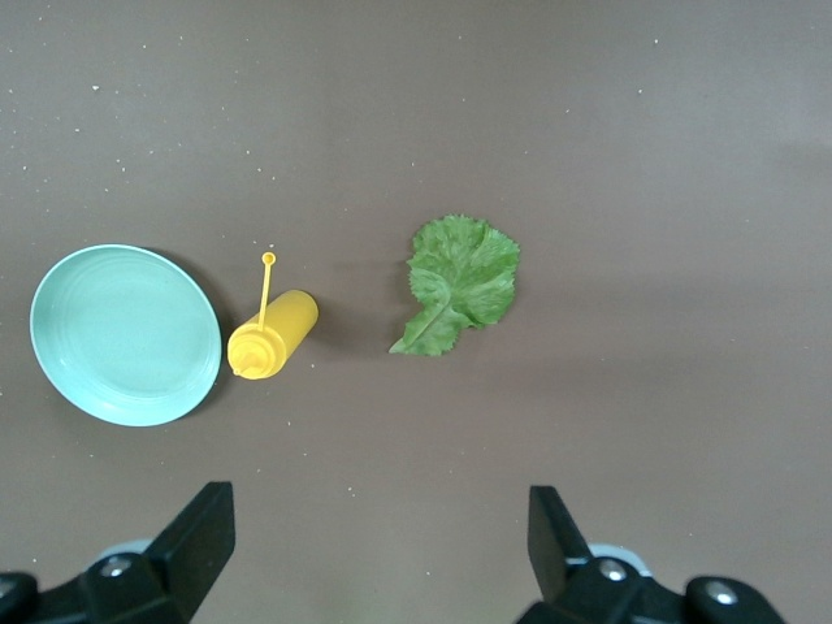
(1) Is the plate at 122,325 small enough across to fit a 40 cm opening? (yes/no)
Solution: yes
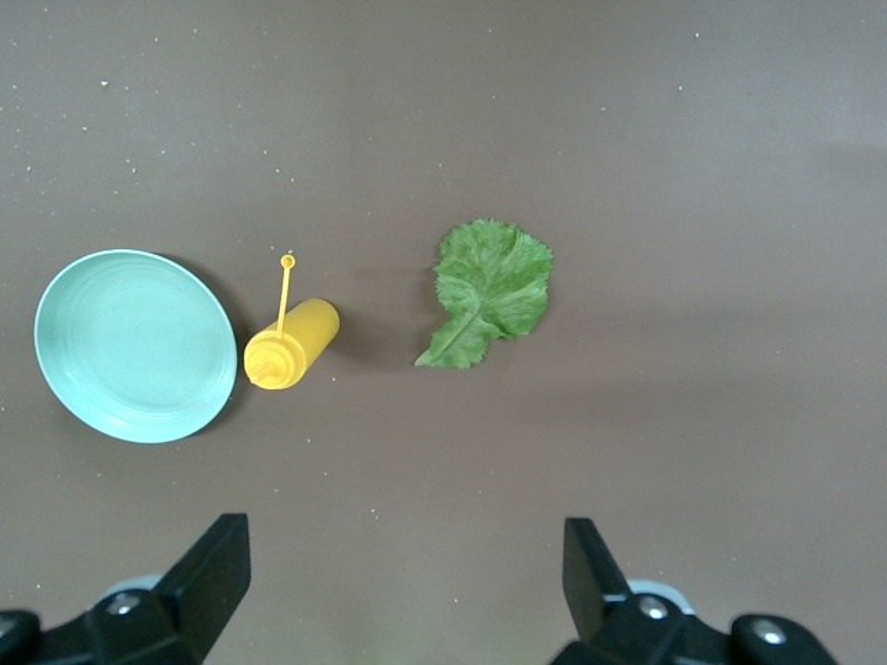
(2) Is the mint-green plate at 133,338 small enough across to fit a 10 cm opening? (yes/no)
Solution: no
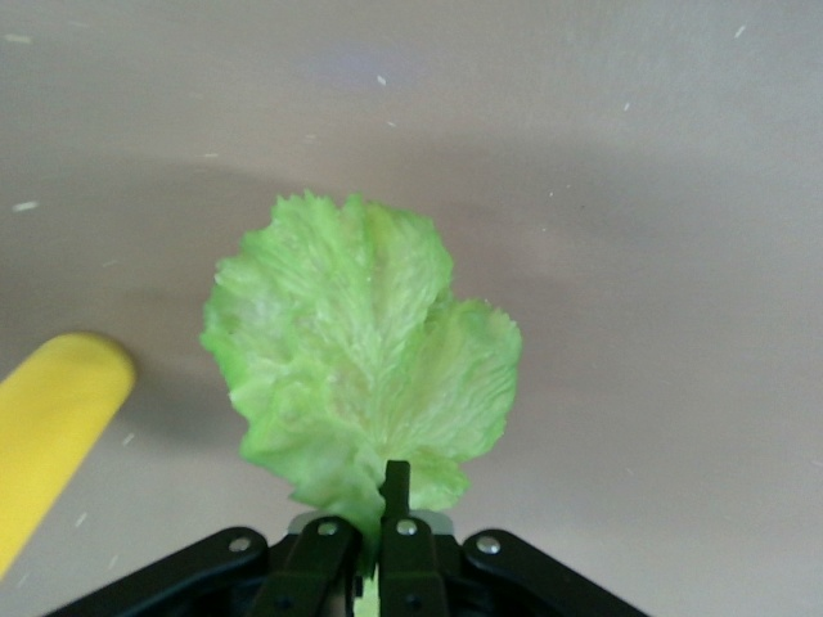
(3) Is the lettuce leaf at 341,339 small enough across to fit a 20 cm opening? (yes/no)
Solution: yes
